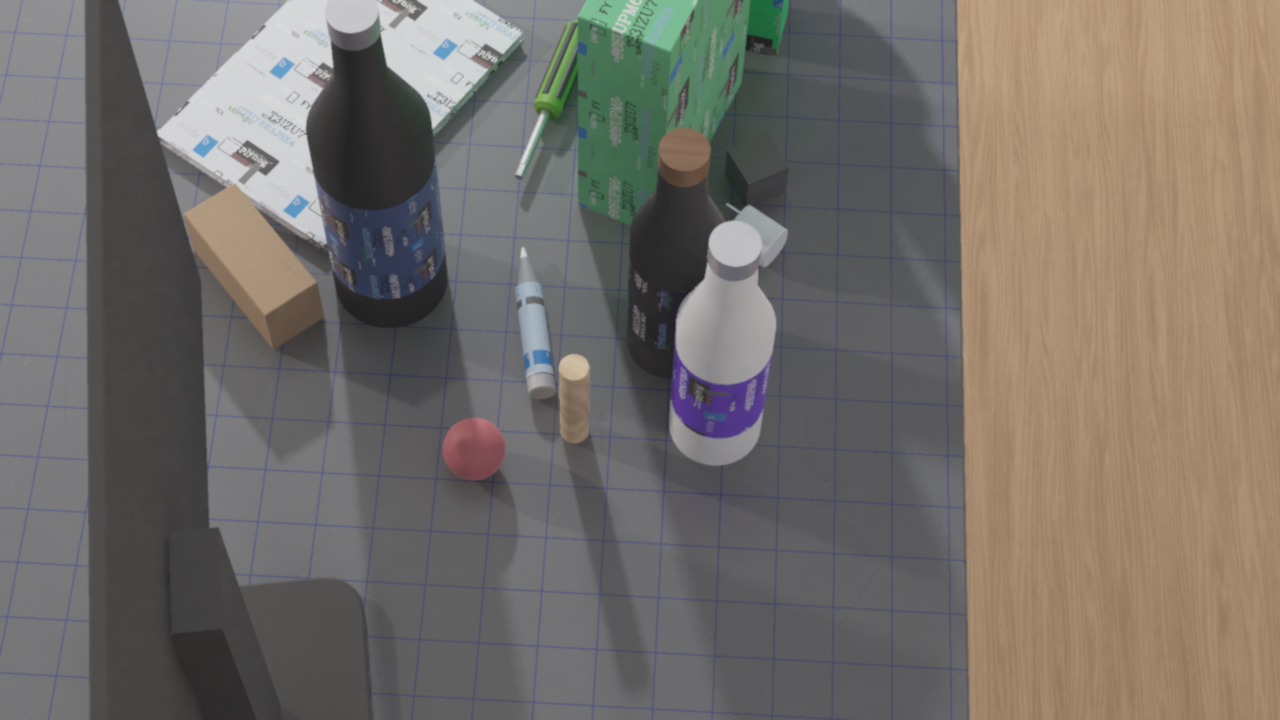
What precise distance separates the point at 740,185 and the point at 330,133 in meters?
0.331

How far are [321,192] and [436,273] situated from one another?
0.123 metres

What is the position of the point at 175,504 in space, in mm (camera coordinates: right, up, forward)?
(-244, -76, 1209)

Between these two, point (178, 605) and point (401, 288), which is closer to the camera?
point (178, 605)

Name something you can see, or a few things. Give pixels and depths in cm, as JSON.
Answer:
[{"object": "box", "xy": [649, 88], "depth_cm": 142.6}]

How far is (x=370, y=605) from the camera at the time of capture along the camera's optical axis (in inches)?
56.88

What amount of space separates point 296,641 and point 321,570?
2.11 inches

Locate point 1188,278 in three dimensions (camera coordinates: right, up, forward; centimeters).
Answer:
(57.4, 8.5, 241.1)

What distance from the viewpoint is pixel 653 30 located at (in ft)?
4.561

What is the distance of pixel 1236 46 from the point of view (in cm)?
255.2

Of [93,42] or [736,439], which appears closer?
[93,42]

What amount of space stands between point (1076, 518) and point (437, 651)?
1016mm

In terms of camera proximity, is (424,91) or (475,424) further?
(424,91)

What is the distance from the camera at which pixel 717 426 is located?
1445 millimetres

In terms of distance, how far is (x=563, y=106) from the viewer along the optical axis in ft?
5.288

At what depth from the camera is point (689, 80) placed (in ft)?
4.807

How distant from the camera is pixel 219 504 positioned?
147.5 centimetres

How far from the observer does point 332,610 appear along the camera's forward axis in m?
1.432
